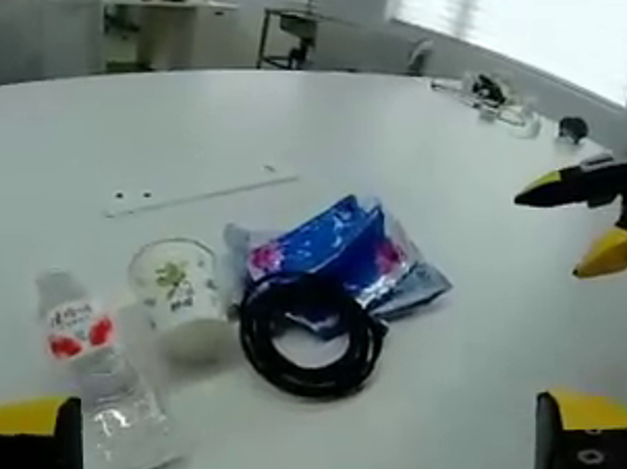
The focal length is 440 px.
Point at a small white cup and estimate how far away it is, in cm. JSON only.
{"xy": [175, 281], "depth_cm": 30.6}
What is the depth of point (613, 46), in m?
1.823
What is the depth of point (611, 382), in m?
0.360
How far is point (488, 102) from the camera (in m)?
1.646
